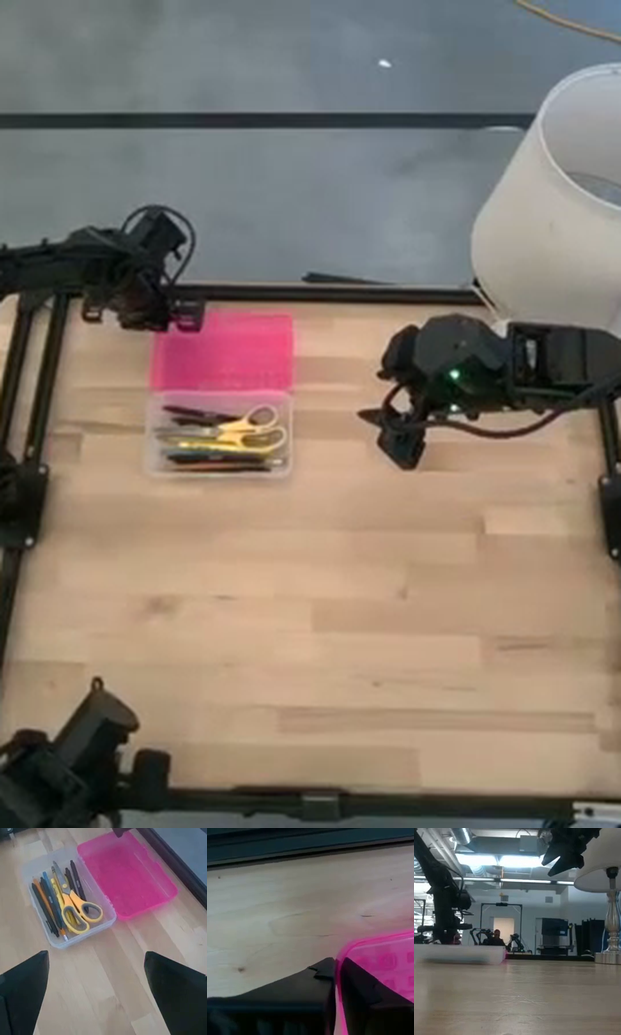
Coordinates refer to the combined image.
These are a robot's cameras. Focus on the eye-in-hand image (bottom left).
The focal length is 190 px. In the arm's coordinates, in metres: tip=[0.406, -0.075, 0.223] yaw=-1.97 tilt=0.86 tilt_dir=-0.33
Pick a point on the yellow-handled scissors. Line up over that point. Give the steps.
Yellow-handled scissors: pixel (78, 908)
Going straight down, the gripper lands at: (94, 1006)
Error right in the picture: about -0.025 m
Error up in the picture: about 0.182 m
Picture right, in the arm's axes = (cos(yaw), sin(yaw)) = (cos(-1.97), sin(-1.97)) = (-0.389, -0.921)
Picture up, in the arm's axes = (-sin(yaw), cos(yaw)) = (0.921, -0.389)
Move = error right * picture right + error up * picture up = -0.025 * (-0.389, -0.921) + 0.182 * (0.921, -0.389) = (0.177, -0.048) m
New position = tip + move = (0.406, -0.075) + (0.177, -0.048) = (0.583, -0.123) m
Length of the move = sqrt(0.177^2 + (-0.048)^2) = 0.183 m
Already lined up (within 0.02 m)? 0.183 >= 0.02, so no
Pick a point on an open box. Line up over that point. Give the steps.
Open box: pixel (67, 937)
Going straight down, the gripper lands at: (94, 1006)
Error right in the picture: about -0.049 m
Error up in the picture: about 0.126 m
Picture right, in the arm's axes = (cos(yaw), sin(yaw)) = (cos(-1.97), sin(-1.97)) = (-0.389, -0.921)
Picture up, in the arm's axes = (-sin(yaw), cos(yaw)) = (0.921, -0.389)
Move = error right * picture right + error up * picture up = -0.049 * (-0.389, -0.921) + 0.126 * (0.921, -0.389) = (0.135, -0.004) m
New position = tip + move = (0.406, -0.075) + (0.135, -0.004) = (0.541, -0.079) m
Length of the move = sqrt(0.135^2 + (-0.004)^2) = 0.135 m
Already lined up (within 0.02 m)? 0.135 >= 0.02, so no
